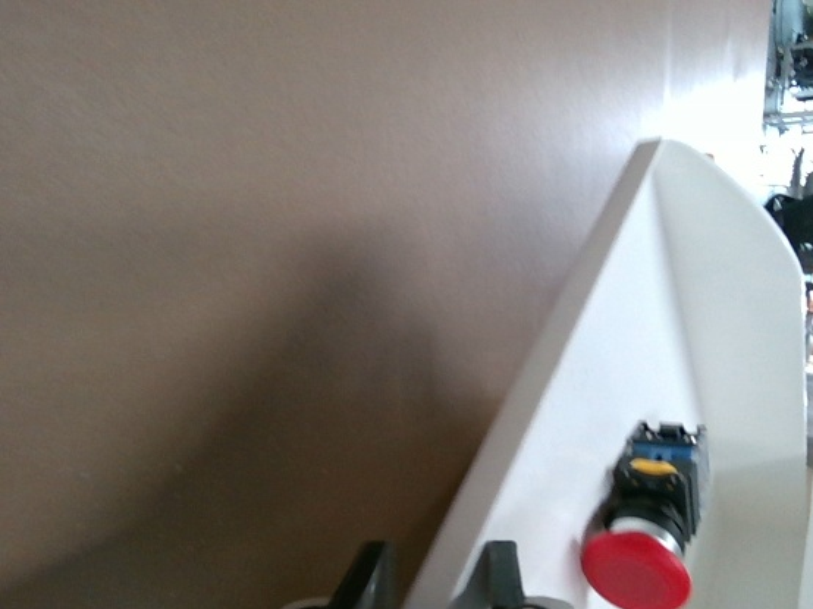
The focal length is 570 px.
forward distance from the gripper tips along the gripper's pointing direction to the red-capped button - 0.034 m.
